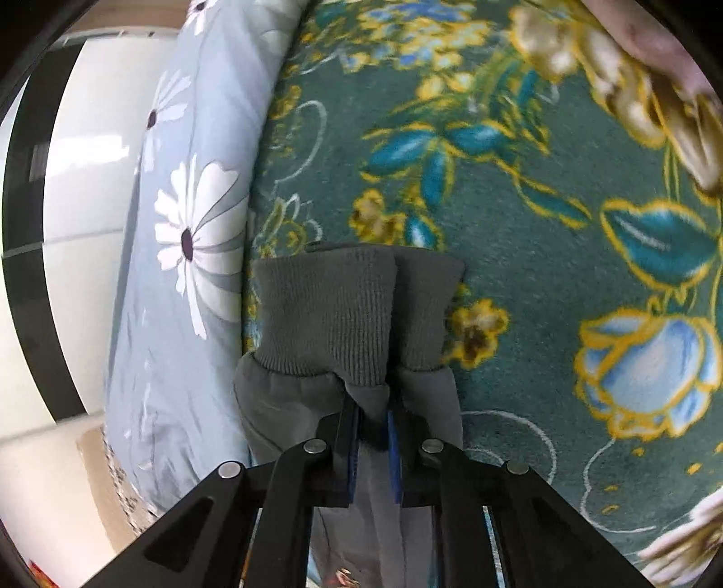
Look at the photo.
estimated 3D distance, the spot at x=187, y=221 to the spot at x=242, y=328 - 13.5 cm.
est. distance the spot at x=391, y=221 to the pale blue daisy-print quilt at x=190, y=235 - 21.9 cm.
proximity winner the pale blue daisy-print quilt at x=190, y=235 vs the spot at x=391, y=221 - The spot at x=391, y=221.
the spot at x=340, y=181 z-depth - 16.4 cm.
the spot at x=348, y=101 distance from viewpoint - 14.5 cm.
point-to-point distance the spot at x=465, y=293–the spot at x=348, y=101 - 14.8 cm.
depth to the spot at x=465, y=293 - 13.1 cm.
